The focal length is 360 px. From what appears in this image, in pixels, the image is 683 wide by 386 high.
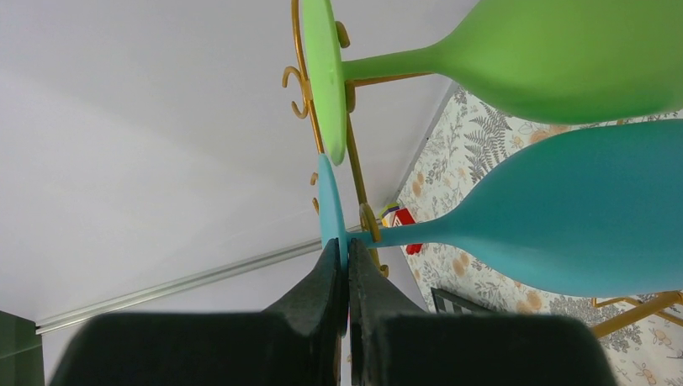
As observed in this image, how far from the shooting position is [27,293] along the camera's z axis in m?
0.77

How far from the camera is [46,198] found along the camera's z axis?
549 mm

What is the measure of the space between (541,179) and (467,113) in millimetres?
500

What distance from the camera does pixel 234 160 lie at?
0.62 metres

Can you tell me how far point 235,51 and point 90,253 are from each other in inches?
21.48

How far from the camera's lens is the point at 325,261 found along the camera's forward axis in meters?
0.11

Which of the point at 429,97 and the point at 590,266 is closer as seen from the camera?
the point at 590,266

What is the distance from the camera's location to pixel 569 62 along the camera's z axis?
0.447 feet

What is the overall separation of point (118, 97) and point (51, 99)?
6.5cm

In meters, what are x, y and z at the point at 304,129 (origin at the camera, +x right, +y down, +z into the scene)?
(-0.060, -0.106, 0.610)

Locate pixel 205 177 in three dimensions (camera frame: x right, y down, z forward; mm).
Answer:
(-235, -26, 634)

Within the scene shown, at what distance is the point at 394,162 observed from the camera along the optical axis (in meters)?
0.83

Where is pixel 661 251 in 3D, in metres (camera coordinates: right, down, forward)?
(0.115, 0.021, 0.126)

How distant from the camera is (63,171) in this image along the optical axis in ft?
1.69

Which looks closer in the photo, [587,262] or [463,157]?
[587,262]

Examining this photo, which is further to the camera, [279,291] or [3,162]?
[279,291]

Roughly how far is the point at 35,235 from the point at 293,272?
1.968 feet

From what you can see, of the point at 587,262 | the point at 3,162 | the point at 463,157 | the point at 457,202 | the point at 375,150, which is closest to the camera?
the point at 587,262

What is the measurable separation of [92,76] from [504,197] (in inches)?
17.67

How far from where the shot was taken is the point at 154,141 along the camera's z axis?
52.0cm

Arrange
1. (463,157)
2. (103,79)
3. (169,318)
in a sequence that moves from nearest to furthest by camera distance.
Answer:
(169,318) < (103,79) < (463,157)

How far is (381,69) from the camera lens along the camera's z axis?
15.7 cm

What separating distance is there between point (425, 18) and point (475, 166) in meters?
0.26
